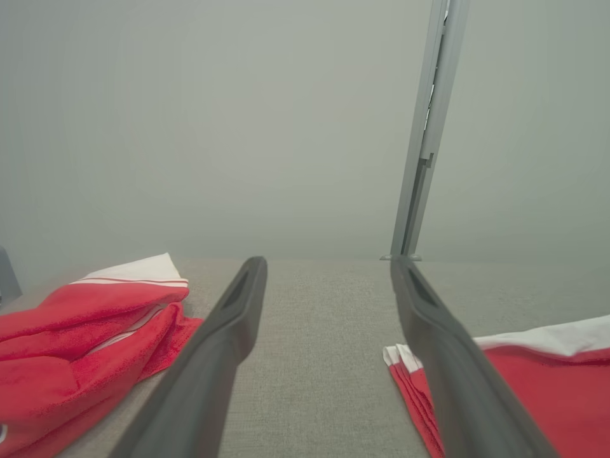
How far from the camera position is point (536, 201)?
2.388 ft

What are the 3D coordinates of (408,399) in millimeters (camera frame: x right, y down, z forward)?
(81, 134, 229)

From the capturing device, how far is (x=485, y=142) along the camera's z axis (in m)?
0.682

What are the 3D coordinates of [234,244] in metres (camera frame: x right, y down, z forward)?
(-0.165, 0.038, 0.749)

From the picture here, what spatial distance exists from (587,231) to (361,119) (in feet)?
2.260

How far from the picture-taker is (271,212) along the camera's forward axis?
0.724 meters

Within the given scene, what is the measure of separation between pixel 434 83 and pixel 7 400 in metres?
0.765

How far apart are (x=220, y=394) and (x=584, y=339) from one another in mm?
334

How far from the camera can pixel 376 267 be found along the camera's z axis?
0.460 metres

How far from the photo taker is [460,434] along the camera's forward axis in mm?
55

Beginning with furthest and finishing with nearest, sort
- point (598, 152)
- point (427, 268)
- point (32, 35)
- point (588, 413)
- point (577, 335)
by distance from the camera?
point (598, 152) > point (32, 35) > point (427, 268) > point (577, 335) > point (588, 413)

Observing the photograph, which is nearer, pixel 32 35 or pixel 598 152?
pixel 32 35

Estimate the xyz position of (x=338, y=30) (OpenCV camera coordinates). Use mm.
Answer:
(66, -378, 600)

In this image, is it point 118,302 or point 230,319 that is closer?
point 230,319

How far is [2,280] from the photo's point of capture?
2.492ft

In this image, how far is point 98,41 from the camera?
59.7cm

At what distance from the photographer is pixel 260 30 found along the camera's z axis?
0.598 metres

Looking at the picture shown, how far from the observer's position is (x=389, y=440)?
8.11 inches

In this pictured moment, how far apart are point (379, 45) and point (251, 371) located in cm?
62.5

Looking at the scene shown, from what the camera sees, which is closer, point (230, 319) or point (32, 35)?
point (230, 319)

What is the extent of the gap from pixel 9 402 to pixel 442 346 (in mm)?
240

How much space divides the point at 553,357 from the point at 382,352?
0.501ft

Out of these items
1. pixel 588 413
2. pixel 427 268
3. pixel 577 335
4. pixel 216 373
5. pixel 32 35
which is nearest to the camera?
pixel 216 373
